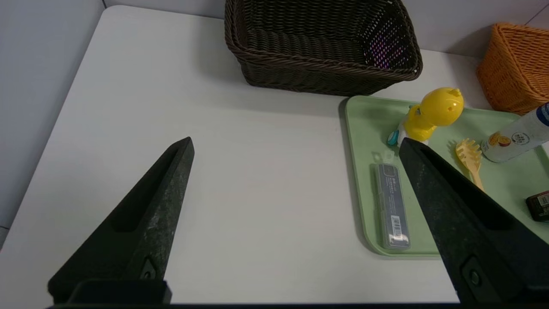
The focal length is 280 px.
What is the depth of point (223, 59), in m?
0.491
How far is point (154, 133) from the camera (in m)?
0.402
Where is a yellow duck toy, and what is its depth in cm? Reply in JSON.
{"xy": [437, 113], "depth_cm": 37.9}
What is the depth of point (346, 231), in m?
0.379
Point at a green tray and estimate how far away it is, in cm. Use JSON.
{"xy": [515, 179], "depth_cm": 46.9}
